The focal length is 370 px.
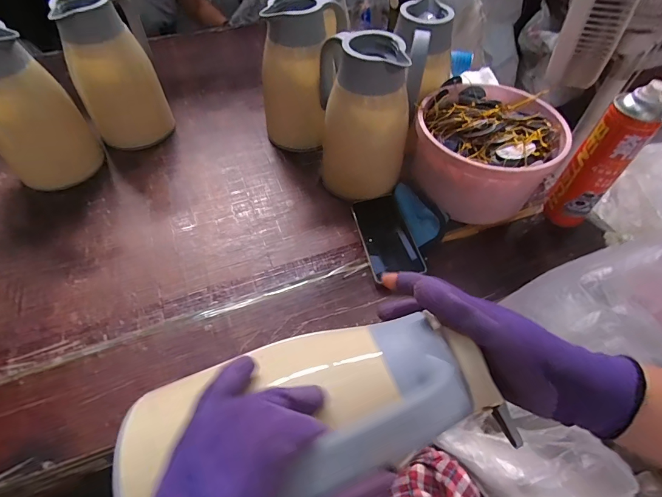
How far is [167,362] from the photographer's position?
471mm

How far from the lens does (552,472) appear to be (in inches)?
16.38

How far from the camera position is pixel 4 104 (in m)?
0.550

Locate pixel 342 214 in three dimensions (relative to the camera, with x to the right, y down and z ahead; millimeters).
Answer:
(19, -57, 627)

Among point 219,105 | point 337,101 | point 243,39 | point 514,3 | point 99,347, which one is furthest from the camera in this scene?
point 514,3

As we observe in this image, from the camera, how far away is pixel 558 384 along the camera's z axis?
23.8cm

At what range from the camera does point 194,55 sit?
95.7 centimetres

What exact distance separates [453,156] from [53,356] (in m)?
0.592

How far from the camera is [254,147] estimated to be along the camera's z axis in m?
0.727

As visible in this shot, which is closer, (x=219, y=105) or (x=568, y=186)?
(x=568, y=186)

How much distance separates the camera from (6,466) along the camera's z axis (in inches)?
15.37

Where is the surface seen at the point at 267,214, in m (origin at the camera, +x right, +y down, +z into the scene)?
(-0.107, -0.058, 0.623)

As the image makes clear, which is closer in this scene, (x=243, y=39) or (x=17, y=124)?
(x=17, y=124)

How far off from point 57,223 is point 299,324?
0.437 meters

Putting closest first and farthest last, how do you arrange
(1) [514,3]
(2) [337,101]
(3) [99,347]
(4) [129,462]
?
(4) [129,462], (3) [99,347], (2) [337,101], (1) [514,3]

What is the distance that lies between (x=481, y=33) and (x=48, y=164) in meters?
1.358

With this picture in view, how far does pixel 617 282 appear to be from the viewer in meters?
0.411

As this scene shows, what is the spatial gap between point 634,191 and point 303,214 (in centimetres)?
96.6

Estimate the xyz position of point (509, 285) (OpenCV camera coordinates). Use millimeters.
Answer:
(275, 57, 573)

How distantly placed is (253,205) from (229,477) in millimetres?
507

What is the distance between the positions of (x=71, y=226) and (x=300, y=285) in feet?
1.284

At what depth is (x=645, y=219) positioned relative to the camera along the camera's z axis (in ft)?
3.259

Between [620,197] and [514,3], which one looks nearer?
[620,197]
